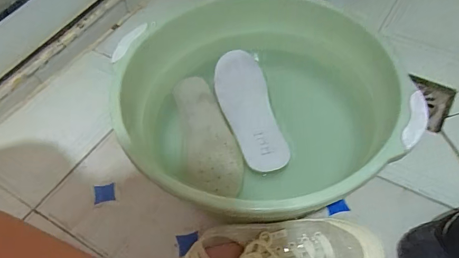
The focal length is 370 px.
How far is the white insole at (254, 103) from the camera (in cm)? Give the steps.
Edge pixels: (228, 51), (270, 171)
Actual span ≈ 18.7 cm
Span in the image = √((270 − 228)² + (171 − 51)²) = 127 px
Distance from the camera = focal length × actual span / span in the image = 370 × 18.7 / 127 = 54.5 cm
